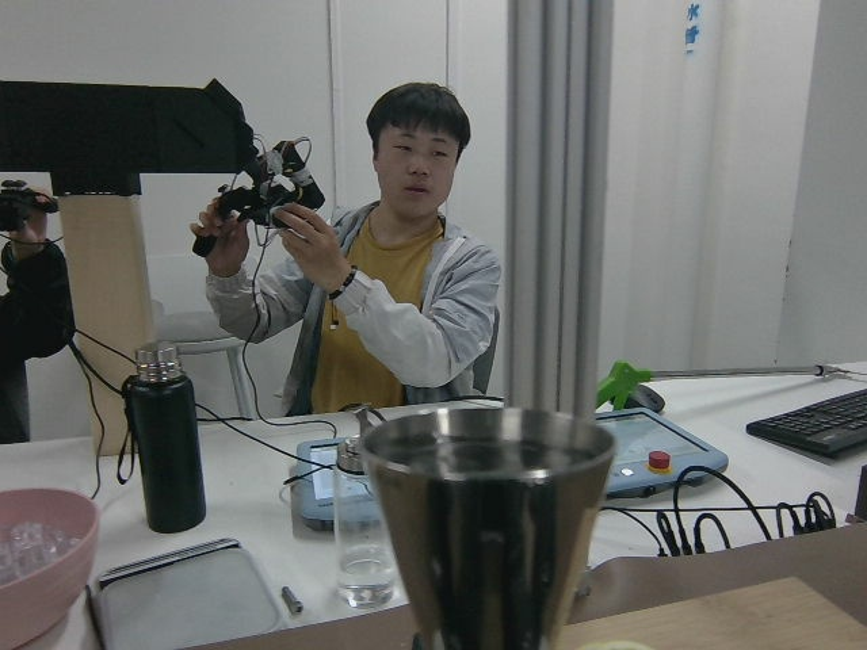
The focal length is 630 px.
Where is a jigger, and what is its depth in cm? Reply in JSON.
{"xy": [489, 493], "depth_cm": 9.6}
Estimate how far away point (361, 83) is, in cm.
221.2
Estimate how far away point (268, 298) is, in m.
1.34
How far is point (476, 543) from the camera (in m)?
0.10
